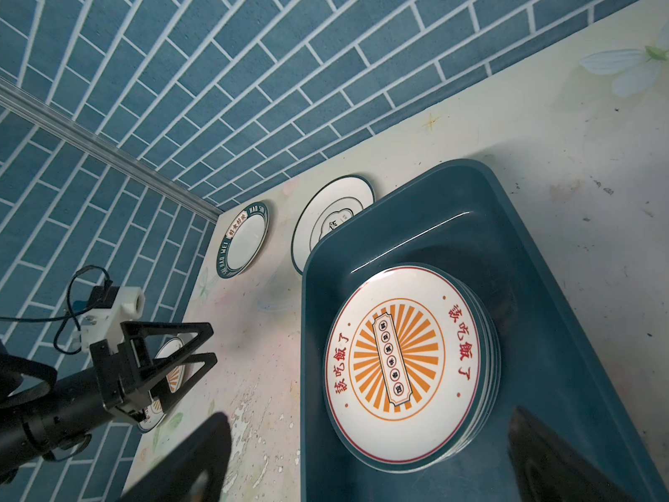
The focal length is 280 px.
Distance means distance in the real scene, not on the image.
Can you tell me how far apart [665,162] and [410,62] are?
13.47 inches

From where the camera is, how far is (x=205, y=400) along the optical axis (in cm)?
53.8

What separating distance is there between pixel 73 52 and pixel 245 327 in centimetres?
53.1

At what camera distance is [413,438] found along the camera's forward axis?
225 millimetres

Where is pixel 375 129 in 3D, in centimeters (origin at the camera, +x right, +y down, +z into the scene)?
(8.5, -22.1, 55.6)

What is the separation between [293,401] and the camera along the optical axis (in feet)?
1.309

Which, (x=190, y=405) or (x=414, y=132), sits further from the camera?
(x=190, y=405)

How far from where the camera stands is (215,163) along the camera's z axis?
2.418 ft

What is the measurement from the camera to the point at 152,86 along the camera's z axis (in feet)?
1.889

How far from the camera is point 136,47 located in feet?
1.688

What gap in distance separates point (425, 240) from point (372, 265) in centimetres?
8.0

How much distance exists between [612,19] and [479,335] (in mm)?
405

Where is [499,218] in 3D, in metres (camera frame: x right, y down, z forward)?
(0.166, -0.031, 0.268)

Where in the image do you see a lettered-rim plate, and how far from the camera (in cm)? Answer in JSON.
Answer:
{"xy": [243, 239], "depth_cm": 69.7}

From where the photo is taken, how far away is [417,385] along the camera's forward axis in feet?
0.799

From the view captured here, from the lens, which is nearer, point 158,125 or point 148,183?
point 158,125

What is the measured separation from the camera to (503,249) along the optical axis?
0.284 meters

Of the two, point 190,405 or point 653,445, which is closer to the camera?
point 653,445
